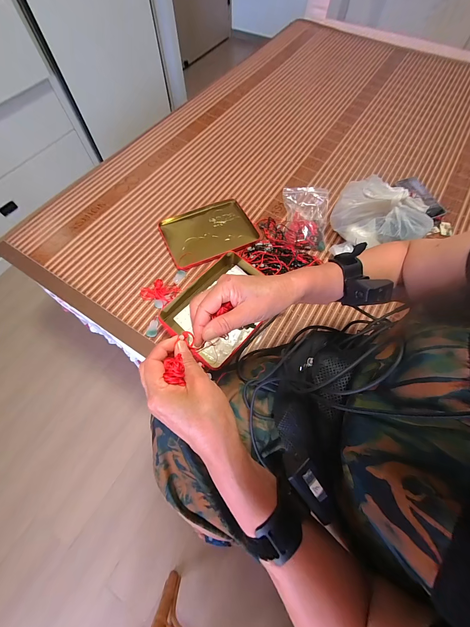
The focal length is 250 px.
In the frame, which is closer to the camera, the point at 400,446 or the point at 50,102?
the point at 400,446

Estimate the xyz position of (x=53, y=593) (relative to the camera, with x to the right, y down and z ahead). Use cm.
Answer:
(-53.5, 82.4, 72.5)

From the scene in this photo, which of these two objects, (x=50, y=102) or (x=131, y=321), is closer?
(x=131, y=321)

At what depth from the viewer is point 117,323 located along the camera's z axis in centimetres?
57.2

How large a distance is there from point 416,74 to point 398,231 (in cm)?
91.0

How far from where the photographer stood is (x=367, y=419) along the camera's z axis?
258 mm

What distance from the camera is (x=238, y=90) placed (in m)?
0.970

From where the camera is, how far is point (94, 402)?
1006mm

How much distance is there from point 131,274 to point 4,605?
1043mm

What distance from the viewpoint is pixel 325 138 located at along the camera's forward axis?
84.6 cm

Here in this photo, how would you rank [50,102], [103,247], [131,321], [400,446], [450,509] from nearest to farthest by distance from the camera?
[450,509]
[400,446]
[131,321]
[103,247]
[50,102]

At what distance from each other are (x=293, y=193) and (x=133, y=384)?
910 millimetres

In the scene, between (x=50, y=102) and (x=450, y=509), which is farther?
(x=50, y=102)

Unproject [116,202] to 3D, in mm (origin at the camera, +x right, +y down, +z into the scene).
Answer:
(-350, -327, 727)

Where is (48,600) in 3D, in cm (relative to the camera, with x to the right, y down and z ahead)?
(-54.7, 84.0, 72.1)

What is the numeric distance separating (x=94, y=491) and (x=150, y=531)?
0.765 ft

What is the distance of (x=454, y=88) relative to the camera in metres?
0.928

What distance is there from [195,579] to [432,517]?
0.893 m

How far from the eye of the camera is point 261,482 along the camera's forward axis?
243 millimetres

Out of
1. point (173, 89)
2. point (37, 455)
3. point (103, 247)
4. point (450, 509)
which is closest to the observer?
point (450, 509)

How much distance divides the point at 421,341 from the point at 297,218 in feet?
1.737

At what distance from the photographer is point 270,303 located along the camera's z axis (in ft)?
0.923

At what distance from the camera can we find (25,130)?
108.8 cm
